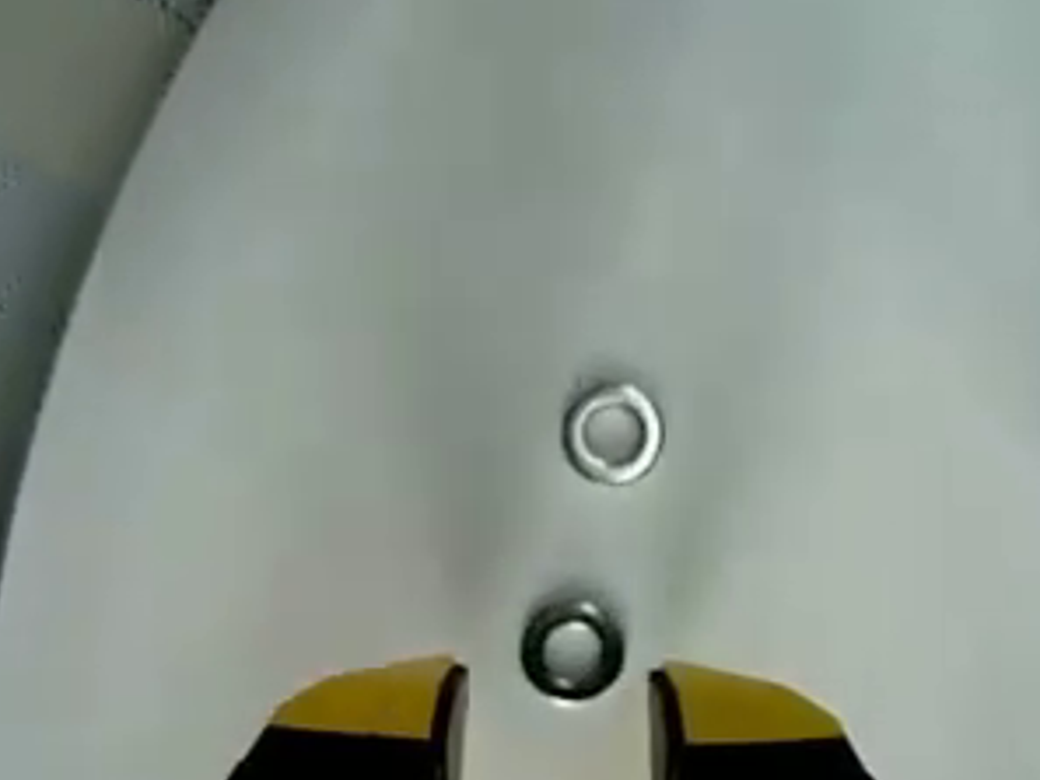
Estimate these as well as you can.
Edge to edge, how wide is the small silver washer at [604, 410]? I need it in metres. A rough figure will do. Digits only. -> 0.02
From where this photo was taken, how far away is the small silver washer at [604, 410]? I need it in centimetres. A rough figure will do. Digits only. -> 14
